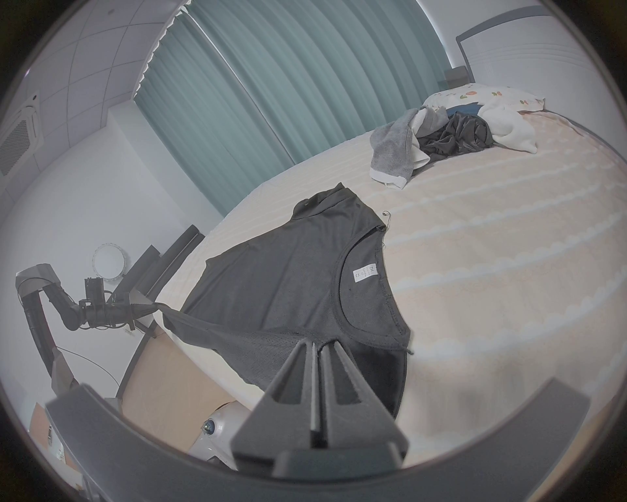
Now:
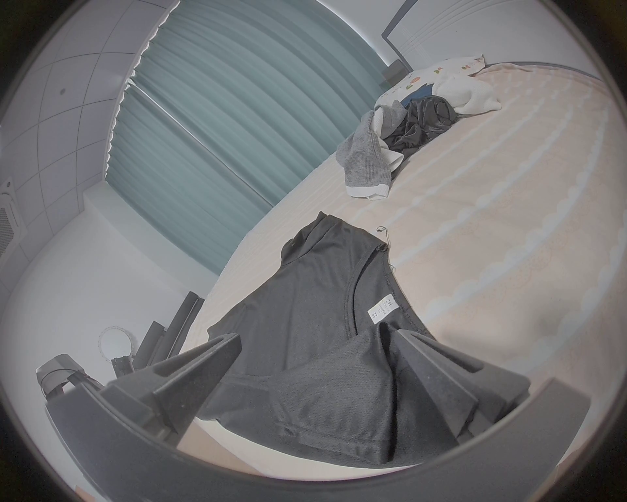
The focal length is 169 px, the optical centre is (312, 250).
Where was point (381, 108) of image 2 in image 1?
[426, 109]
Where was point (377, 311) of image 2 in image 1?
[360, 273]
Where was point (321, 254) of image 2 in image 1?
[329, 219]
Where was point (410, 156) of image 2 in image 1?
[436, 161]
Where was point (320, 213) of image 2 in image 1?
[340, 184]
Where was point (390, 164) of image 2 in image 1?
[415, 162]
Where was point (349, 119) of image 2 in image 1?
[397, 104]
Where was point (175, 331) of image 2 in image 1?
[169, 259]
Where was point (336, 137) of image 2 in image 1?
[378, 116]
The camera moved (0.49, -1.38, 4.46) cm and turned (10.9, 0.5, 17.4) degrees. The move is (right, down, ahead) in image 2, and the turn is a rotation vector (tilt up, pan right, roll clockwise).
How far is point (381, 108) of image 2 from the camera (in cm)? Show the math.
Same point in image 1: (426, 109)
Lens distortion: too large to triangulate
Depth by eye ≈ 28.9 cm
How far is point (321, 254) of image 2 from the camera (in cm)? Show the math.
Same point in image 1: (329, 219)
Lens distortion: small
Without the rotation = (329, 219) rotated by (-10.9, -0.5, -17.4) degrees = (322, 248)
Disparity in y = 248 - 254 = -6 px, too small to triangulate
Depth by eye ≈ 32.1 cm
